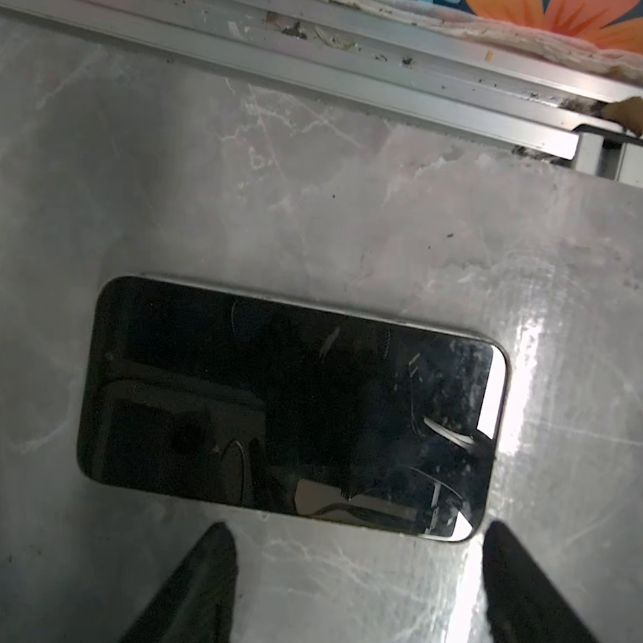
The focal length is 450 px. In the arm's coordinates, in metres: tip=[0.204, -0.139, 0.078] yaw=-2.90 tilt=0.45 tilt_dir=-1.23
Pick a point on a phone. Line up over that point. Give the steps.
Phone: at (288, 409)
Spot straight below the gripper: (356, 437)
Offset right in the image ≈ -0.023 m
Offset up in the image ≈ 0.010 m
Image right, in the arm's axes = (cos(yaw), sin(yaw)) = (cos(-2.90), sin(-2.90)) = (-0.971, -0.239)
Image up, in the arm's axes = (-sin(yaw), cos(yaw)) = (0.239, -0.971)
Move = offset right * image right + offset up * image up = -0.023 * (-0.971, -0.239) + 0.010 * (0.239, -0.971) = (0.025, -0.004) m
Goal = tip + move = (0.204, -0.139) + (0.025, -0.004) = (0.229, -0.143) m
Length of the move = sqrt(0.025^2 + (-0.004)^2) = 0.025 m
Lined up before moving (within 0.02 m)? 0.025 >= 0.02, so no
